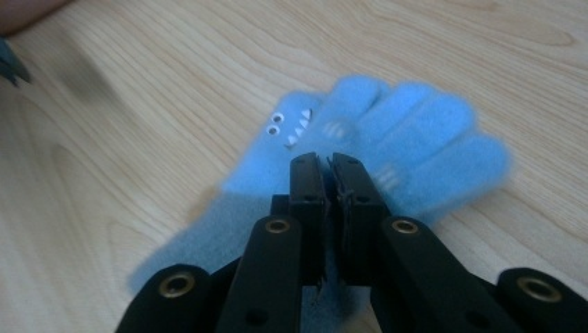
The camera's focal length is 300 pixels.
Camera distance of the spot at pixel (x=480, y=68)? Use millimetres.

About 152 mm.

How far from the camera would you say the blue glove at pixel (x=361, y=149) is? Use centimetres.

About 10.8 cm.

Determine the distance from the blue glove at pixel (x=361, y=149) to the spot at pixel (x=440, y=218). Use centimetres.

About 3.9 cm.

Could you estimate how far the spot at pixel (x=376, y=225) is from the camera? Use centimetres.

About 7.3 cm.

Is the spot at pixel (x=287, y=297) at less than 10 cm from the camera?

Yep.

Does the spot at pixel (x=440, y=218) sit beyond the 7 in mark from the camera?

Nope.

